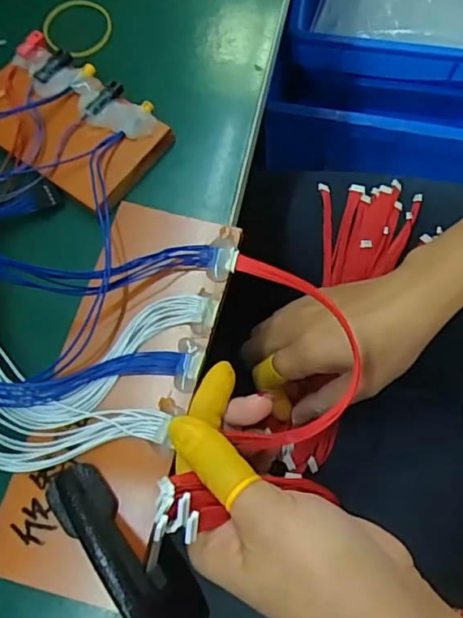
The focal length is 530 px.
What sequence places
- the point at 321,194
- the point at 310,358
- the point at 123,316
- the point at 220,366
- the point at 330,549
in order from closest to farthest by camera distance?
the point at 330,549 → the point at 220,366 → the point at 123,316 → the point at 310,358 → the point at 321,194

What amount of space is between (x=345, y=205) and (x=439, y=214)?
76 millimetres

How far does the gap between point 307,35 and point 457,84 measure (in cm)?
21.3

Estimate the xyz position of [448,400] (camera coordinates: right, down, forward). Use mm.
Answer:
(174, 73, 421)

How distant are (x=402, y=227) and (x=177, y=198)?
0.20 meters

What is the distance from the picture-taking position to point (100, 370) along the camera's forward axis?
0.28m

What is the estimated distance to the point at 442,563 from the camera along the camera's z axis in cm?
37.5

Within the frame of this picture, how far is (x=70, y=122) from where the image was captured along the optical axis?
337 mm

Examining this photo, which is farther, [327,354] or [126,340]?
[327,354]

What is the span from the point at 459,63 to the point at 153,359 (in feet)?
1.93

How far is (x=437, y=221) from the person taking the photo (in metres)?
0.42

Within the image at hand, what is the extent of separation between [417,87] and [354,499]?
0.55 metres

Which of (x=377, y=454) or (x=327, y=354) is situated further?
(x=377, y=454)

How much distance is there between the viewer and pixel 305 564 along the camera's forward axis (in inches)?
8.54

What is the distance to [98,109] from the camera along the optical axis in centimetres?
33.0

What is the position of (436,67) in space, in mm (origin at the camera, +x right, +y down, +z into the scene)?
(263, -310, 657)

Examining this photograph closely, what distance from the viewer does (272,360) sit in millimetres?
366

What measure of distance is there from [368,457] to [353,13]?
0.60 metres

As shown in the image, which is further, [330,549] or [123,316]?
[123,316]

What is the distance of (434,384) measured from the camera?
42.9cm

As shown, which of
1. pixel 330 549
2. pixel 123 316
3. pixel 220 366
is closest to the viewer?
pixel 330 549

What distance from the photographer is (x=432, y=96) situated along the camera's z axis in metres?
0.70

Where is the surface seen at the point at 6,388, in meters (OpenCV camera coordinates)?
(-0.114, 0.040, 0.281)
